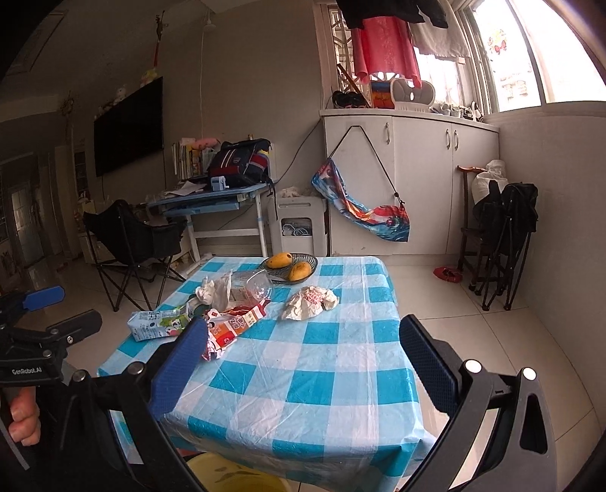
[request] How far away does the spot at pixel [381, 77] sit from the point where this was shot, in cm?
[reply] 135.3cm
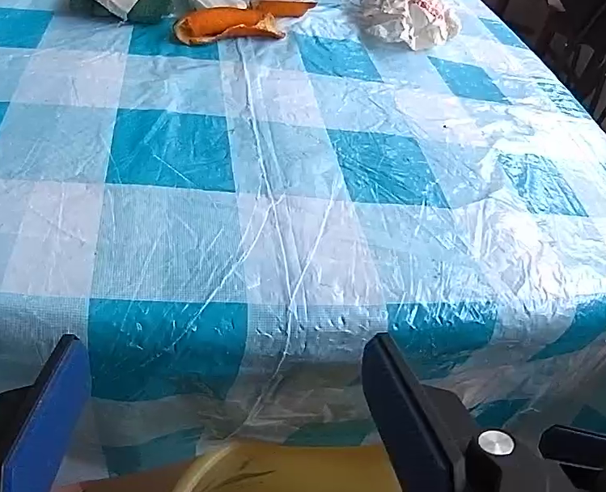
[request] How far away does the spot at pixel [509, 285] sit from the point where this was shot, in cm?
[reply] 21.5cm
